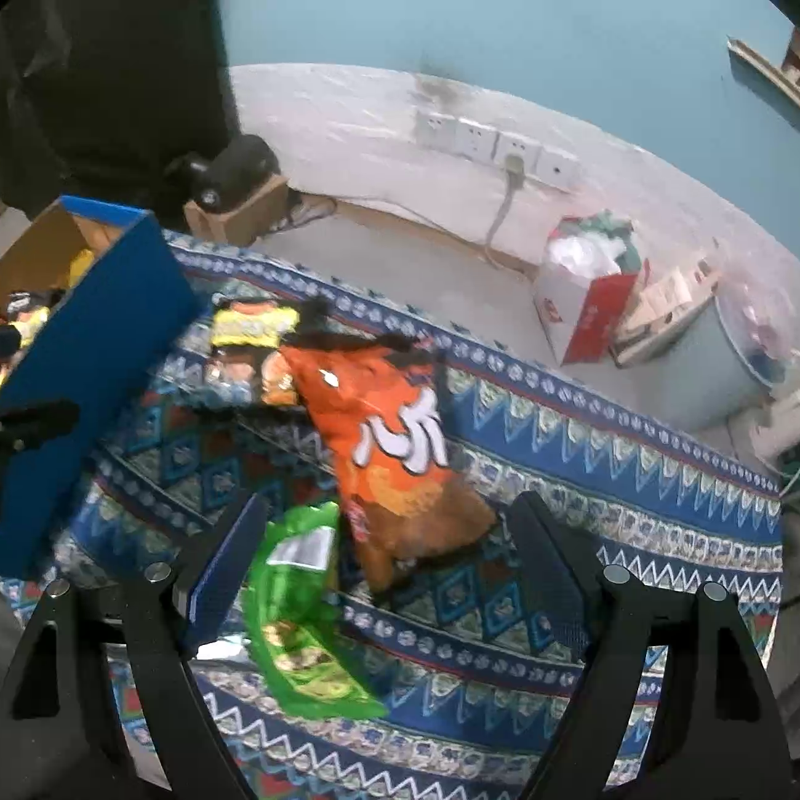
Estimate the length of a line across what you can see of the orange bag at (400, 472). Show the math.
Real size ≈ 12.1 cm
Edges: (353, 348), (433, 555)
Apparent size = sqrt((433 - 353)^2 + (555 - 348)^2) = 222 px
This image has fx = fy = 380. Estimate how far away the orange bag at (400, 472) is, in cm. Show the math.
Distance from the camera = focal length * real size / apparent size = 380 * 12.1 / 222 = 20.7 cm
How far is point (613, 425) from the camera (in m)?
0.258
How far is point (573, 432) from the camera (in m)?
0.262
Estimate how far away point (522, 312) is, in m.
0.791
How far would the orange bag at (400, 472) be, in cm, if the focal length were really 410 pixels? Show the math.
Distance from the camera = focal length * real size / apparent size = 410 * 12.1 / 222 = 22.3 cm
